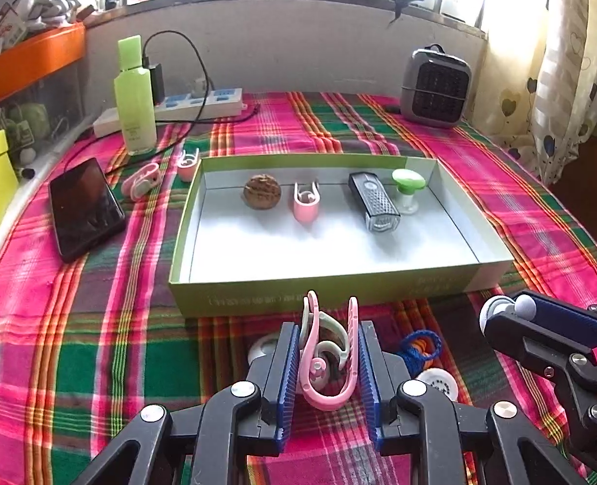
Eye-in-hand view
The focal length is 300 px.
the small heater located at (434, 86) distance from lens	0.404m
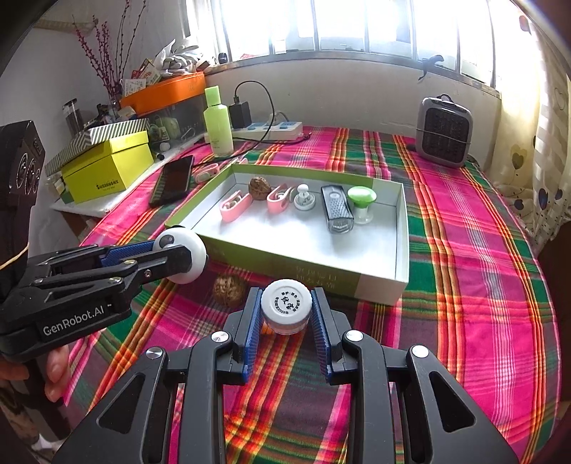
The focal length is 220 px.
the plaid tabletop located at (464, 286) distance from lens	0.160m
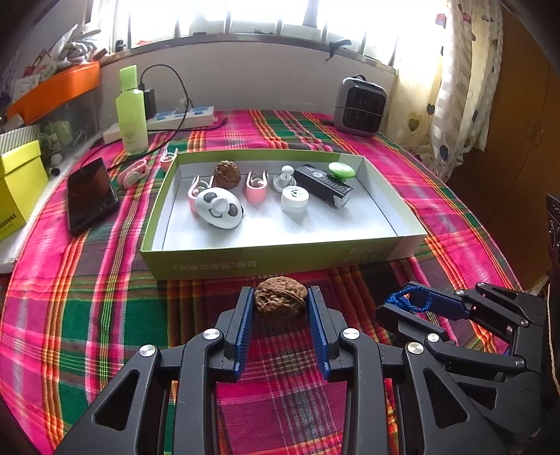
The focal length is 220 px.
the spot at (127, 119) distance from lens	0.235m
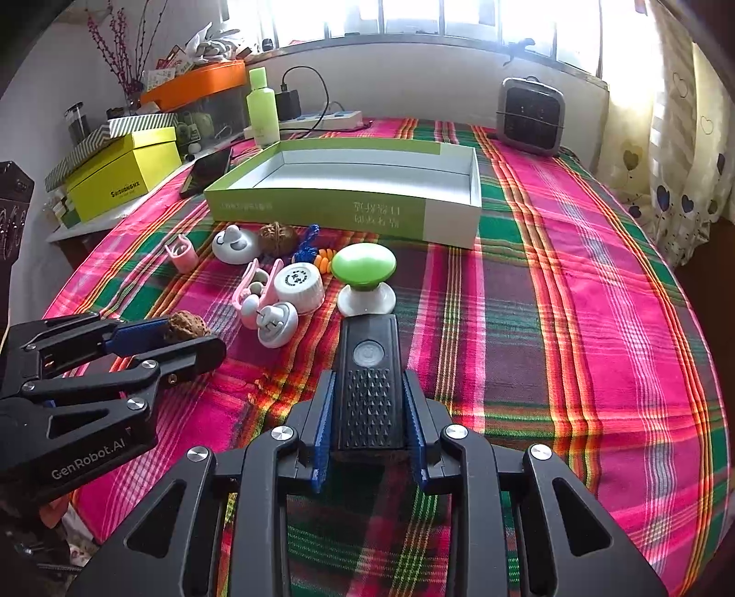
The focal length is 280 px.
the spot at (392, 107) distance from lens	0.558m
